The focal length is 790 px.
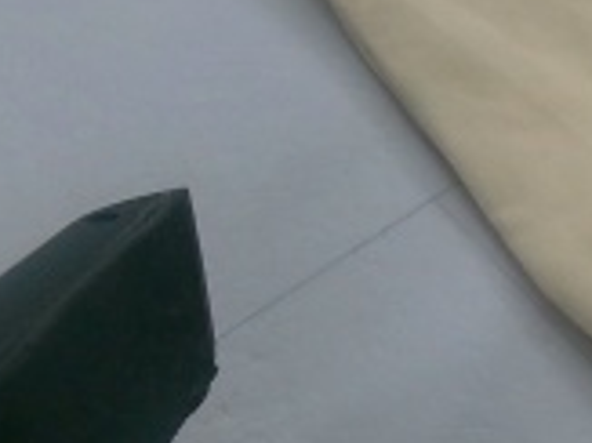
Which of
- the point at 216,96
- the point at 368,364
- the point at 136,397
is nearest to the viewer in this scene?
the point at 136,397

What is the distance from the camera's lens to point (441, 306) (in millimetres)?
169

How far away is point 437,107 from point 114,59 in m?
0.09

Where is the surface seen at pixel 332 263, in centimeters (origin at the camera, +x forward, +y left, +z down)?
(17.8, -0.9, 0.9)

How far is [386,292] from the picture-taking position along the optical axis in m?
0.17

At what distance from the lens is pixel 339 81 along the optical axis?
8.22 inches

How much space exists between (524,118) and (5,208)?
0.386 ft

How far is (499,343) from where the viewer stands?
162mm

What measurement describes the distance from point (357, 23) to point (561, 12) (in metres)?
0.05

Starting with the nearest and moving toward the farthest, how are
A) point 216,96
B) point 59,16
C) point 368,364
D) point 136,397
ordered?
point 136,397, point 368,364, point 216,96, point 59,16

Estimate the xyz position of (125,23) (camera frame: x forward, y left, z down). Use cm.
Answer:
(22.7, 4.2, -5.1)

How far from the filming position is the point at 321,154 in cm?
19.6

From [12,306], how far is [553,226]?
117 mm

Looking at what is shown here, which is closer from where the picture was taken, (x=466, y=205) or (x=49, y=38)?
(x=466, y=205)

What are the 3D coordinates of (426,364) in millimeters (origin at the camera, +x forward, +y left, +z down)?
(161, -27, 30)

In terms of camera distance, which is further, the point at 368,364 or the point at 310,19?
the point at 310,19

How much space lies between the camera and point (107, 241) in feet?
0.28

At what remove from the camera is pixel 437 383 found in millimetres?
159

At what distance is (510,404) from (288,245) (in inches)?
2.41

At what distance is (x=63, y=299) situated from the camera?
0.248 ft

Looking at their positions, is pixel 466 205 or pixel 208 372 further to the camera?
pixel 466 205

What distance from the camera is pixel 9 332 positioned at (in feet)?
0.23

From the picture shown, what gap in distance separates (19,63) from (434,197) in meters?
0.11
